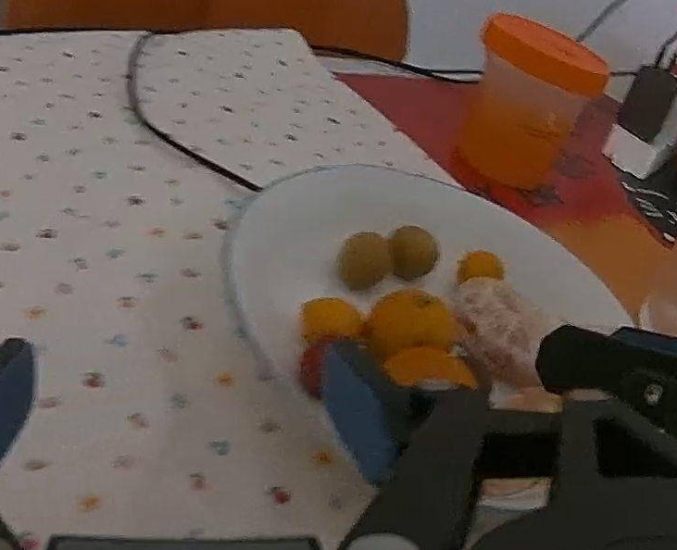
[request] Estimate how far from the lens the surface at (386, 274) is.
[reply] It's about 33.5 cm away.
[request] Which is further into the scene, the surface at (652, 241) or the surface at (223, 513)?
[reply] My answer is the surface at (652, 241).
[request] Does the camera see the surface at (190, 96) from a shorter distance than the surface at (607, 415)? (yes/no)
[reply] No
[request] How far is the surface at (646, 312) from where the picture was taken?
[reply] Maybe 40.7 cm.
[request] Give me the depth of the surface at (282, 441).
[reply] Around 25.5 cm.
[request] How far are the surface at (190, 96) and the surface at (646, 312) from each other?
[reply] Somewhere around 33.0 cm.
